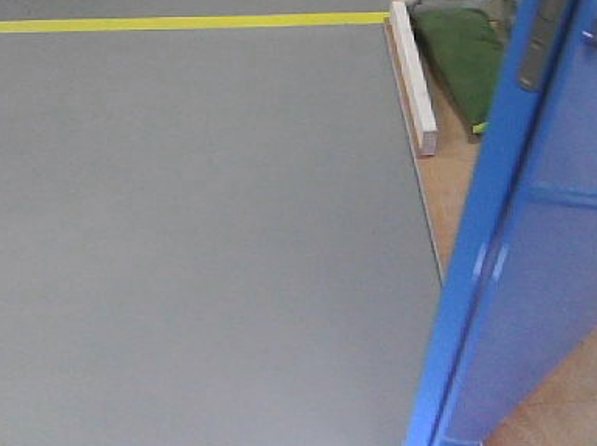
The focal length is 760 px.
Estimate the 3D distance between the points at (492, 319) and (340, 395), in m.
0.531
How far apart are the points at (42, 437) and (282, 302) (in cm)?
51.5
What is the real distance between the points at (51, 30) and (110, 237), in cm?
81.5
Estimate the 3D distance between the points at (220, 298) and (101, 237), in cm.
31.0
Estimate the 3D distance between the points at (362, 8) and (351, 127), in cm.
52.0
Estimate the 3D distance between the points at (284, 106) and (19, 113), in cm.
67.6
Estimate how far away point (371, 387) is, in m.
1.418
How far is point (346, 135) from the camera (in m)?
1.856
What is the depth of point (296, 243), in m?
1.638
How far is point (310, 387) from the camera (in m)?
1.418
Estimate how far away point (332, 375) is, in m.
1.440
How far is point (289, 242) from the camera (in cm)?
164.1
